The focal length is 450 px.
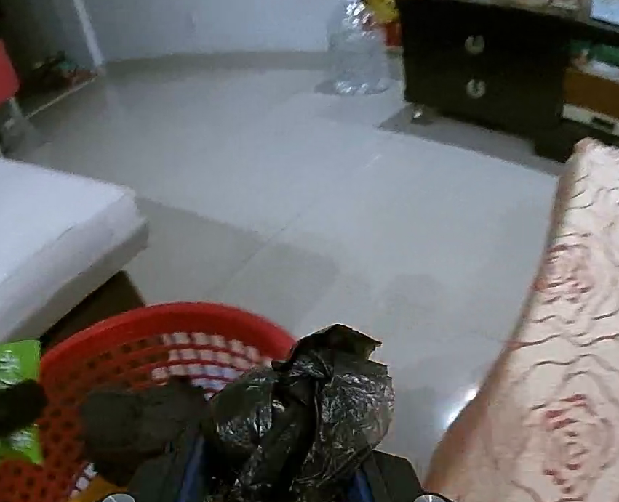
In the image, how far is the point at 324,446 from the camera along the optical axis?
3.56 inches

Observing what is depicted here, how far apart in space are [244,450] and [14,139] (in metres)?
2.71

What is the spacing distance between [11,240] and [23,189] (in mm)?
126

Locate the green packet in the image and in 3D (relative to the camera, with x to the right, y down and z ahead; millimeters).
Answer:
[14,360], at (-135, 47, 169)

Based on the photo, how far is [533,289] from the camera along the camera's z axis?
0.999ft

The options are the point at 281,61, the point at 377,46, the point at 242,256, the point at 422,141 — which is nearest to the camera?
the point at 242,256

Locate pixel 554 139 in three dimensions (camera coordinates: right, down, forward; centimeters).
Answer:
(72.0, -34.8, 115.8)

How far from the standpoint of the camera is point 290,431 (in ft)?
0.31

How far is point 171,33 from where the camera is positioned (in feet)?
8.23

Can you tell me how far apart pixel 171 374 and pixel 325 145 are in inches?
47.90

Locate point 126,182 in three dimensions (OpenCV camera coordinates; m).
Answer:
(-0.635, -0.255, 1.478)

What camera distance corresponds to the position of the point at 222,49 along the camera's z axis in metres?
2.37

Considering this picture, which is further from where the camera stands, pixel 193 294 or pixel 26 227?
pixel 193 294

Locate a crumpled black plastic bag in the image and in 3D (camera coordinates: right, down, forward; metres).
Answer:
[308, 418], at (0.000, 0.037, 0.095)

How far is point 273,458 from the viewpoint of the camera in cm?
9.0

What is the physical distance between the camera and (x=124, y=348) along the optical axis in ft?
0.84

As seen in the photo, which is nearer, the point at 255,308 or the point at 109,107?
the point at 255,308

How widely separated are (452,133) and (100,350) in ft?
4.36

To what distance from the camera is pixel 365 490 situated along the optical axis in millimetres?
82
